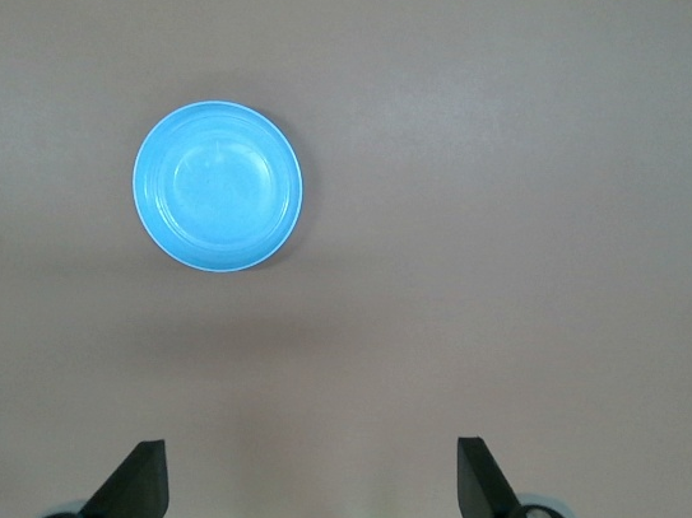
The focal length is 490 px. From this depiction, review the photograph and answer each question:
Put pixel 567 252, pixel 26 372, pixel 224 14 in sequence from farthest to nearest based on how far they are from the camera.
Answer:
1. pixel 26 372
2. pixel 567 252
3. pixel 224 14

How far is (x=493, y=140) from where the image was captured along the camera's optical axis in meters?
0.585

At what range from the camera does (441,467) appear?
65.9 cm

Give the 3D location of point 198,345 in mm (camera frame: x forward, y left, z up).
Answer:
(635, 191, -112)

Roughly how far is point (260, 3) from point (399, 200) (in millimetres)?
277

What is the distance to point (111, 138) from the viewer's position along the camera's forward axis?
59.2 cm

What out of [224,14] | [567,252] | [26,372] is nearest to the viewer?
[224,14]

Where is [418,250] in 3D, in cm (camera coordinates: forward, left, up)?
(60.9, -8.9, 1.1)

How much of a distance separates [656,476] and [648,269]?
11.40 inches

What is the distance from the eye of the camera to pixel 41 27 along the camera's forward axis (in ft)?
1.877

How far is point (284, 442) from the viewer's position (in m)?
0.656

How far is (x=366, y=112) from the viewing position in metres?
0.582

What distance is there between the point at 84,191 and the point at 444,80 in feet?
1.487

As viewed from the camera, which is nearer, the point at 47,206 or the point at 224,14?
the point at 224,14

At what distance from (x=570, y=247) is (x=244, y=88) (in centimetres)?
43.8

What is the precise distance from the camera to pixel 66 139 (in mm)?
593

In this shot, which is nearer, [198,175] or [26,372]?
[198,175]

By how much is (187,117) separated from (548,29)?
425 mm

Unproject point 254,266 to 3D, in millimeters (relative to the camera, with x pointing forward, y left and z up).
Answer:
(616, 114, -10)

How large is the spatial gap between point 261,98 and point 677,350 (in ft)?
1.995

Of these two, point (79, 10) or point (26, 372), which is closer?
point (79, 10)

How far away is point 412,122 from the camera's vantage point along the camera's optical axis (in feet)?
1.914

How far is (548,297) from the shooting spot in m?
0.616
